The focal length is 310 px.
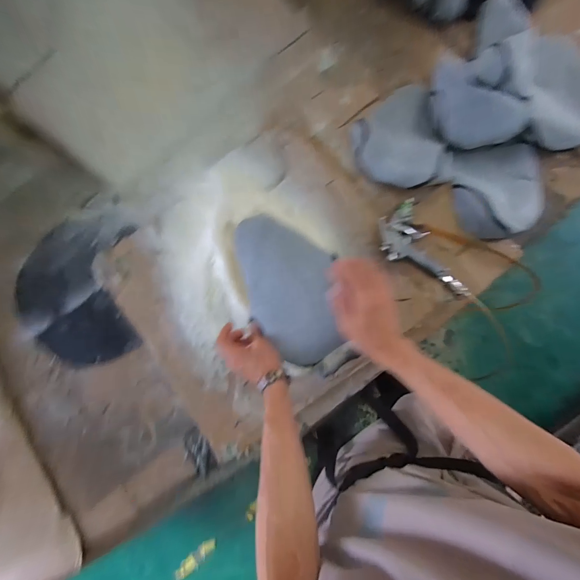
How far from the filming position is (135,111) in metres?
0.680

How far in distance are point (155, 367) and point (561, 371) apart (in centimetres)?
155.6

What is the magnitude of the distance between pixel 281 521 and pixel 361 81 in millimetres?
882

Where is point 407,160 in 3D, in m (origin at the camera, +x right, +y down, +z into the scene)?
(0.253, -0.279, 0.658)

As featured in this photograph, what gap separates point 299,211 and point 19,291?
664 millimetres

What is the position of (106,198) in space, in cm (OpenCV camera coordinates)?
(-42.7, -21.2, 71.0)

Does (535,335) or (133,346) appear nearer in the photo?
(133,346)

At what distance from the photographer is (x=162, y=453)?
69.6cm

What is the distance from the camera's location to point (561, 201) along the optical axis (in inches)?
26.62

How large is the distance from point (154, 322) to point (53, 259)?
290 millimetres

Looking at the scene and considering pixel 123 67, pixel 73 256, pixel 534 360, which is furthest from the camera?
pixel 534 360

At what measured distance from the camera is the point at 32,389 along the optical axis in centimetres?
69.9

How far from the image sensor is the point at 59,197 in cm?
70.4

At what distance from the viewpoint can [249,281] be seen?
1.889 feet

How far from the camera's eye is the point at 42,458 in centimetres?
68.0

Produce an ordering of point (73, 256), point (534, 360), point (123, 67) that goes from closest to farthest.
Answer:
point (123, 67) < point (73, 256) < point (534, 360)

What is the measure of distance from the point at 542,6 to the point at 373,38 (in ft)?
1.450

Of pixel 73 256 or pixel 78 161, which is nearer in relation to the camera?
pixel 78 161

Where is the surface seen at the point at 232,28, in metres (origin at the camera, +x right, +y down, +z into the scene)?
(-0.123, -0.560, 0.654)

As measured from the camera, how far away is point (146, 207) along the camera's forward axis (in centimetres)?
72.4

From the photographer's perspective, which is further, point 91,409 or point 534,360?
point 534,360

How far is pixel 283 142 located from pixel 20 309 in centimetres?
71.3

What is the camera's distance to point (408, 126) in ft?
2.200
